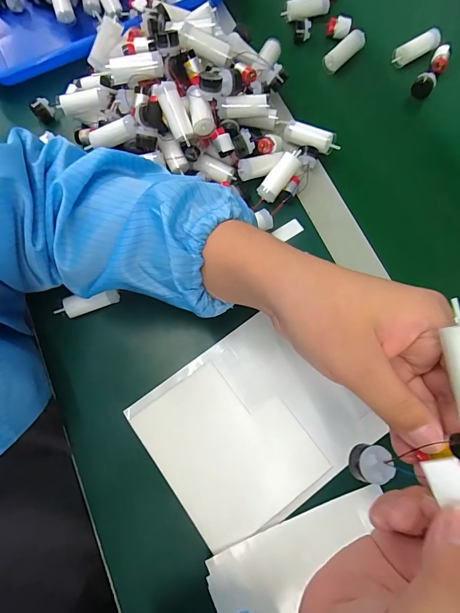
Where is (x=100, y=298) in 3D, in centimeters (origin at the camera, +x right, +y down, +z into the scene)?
(-12.1, -0.8, 33.6)

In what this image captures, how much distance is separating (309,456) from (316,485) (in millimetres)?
23

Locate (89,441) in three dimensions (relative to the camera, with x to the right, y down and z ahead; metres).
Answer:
(-0.126, 0.121, 0.321)

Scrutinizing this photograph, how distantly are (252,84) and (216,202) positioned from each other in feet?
0.70

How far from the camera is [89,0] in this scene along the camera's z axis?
43.3 cm

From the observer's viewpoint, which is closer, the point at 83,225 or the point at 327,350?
the point at 327,350

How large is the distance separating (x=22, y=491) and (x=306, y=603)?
18.8 cm

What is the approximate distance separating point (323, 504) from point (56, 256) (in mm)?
289

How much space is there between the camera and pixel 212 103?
35.3cm

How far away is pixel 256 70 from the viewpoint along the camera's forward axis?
0.38 m

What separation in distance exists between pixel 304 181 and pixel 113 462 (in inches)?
12.95

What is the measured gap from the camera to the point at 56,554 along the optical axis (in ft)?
0.86

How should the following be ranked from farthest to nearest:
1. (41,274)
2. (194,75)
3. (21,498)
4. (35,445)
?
(194,75) > (41,274) > (35,445) > (21,498)

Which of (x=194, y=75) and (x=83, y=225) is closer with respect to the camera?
(x=83, y=225)

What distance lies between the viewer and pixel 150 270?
265mm

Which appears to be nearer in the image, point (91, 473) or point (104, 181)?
point (104, 181)

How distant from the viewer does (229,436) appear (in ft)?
1.04

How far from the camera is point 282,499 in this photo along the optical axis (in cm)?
29.9

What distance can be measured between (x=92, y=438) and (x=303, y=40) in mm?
508

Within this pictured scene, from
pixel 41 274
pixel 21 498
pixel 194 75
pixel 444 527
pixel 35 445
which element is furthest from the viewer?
pixel 194 75

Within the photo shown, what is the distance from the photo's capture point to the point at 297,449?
311 millimetres

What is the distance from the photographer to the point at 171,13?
409 millimetres

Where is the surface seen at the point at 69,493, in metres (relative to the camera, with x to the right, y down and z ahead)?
(-0.131, 0.153, 0.294)
